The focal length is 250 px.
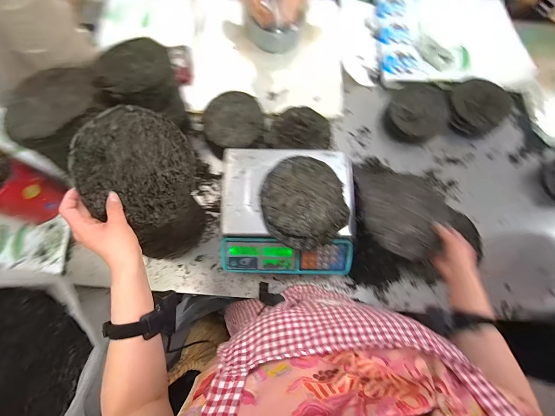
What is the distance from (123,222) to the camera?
1.209 ft

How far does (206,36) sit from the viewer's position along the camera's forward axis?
1001 mm

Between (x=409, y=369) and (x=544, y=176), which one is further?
(x=544, y=176)

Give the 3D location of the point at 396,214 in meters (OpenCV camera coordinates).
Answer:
(0.260, 0.015, 0.542)

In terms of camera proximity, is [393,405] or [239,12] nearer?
[393,405]

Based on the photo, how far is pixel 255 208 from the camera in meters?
0.597

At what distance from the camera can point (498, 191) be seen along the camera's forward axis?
804mm

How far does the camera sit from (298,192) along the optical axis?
23.22 inches

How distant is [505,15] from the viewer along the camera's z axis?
909 mm

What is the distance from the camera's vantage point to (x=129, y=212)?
40.9cm

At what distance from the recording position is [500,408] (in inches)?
7.89

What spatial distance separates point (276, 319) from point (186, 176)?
1.063ft

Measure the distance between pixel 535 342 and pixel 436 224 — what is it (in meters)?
0.538

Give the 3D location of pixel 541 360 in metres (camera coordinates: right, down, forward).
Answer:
(0.750, 0.432, 0.701)

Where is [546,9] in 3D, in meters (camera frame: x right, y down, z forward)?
(1.036, -0.763, 0.951)

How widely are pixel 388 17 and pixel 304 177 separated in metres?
0.895

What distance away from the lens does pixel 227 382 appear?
0.222 m

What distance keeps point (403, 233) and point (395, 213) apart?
46 mm

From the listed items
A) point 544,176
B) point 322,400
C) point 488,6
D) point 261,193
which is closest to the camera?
point 322,400

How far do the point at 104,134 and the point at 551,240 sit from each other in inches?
46.71

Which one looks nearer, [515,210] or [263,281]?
[263,281]

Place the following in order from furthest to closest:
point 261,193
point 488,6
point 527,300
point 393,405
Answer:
point 488,6, point 527,300, point 261,193, point 393,405

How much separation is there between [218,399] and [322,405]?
0.285ft
